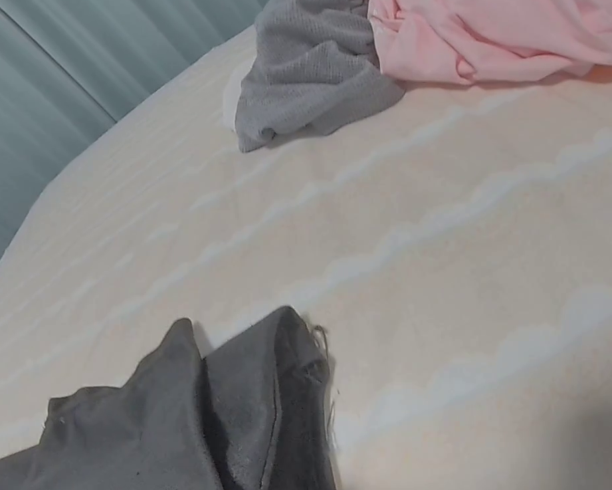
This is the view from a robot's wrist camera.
**Question:** How much distance separates the camera from the surface at x=213, y=460? Report lengths in mm. Number only.
**Answer:** 111

**Question:** Check whether the distance from the camera to the surface at x=395, y=149 exceeds 400 mm. Write 1 for yes and 0 for no.
**Answer:** 0

**Question:** Checking: how far is the surface at x=238, y=381 from my camera right now? Report lengths in mm. Number only.
**Answer:** 133

**Question:** Could you check which is nearer to the camera, the surface at x=258, y=370 or the surface at x=214, y=131?
**Answer:** surface at x=258, y=370

**Question:** Who's farther from the camera here, the surface at x=119, y=100 or the surface at x=366, y=26?
**Answer:** surface at x=119, y=100

**Question:** Q: distance between the surface at x=119, y=100 and the surface at x=238, y=381? Report lengths in mm. Number only.
**Answer:** 1574

**Question:** Between the surface at x=258, y=370 and the surface at x=213, y=460, how far is it? Report lengths in mm. Number only.
**Answer:** 40

**Question:** What's the length of the vector from the surface at x=366, y=26 to the surface at x=395, y=149? Report lengths in mm. Number only.
**Answer:** 137

